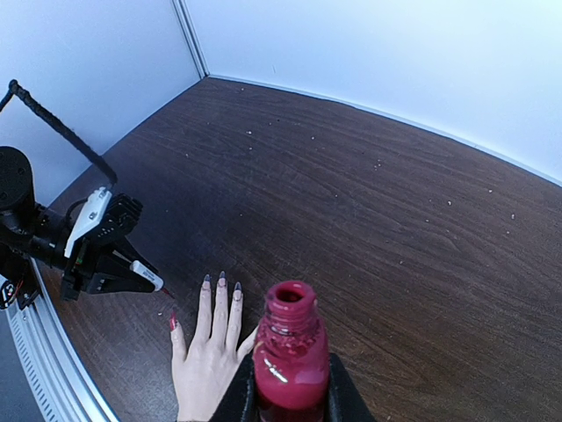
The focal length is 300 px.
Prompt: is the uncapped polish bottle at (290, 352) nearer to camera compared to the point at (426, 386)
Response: yes

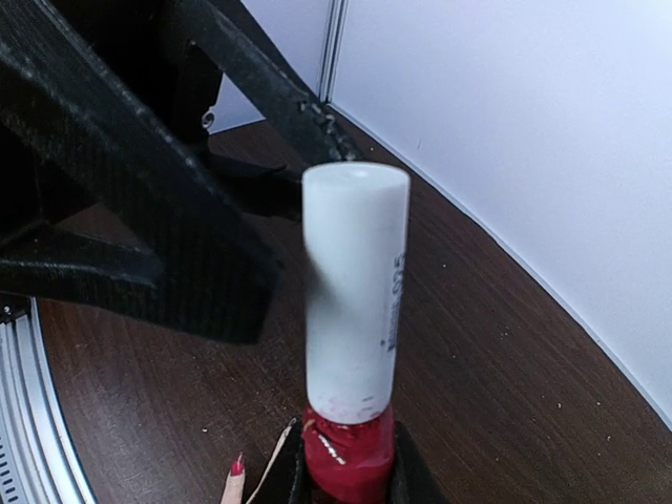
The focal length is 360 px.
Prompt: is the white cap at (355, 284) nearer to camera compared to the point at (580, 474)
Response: yes

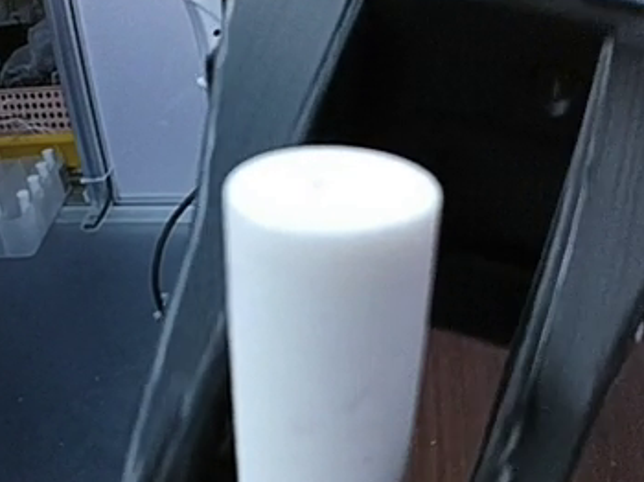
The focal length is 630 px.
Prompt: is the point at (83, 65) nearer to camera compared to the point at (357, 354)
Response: no

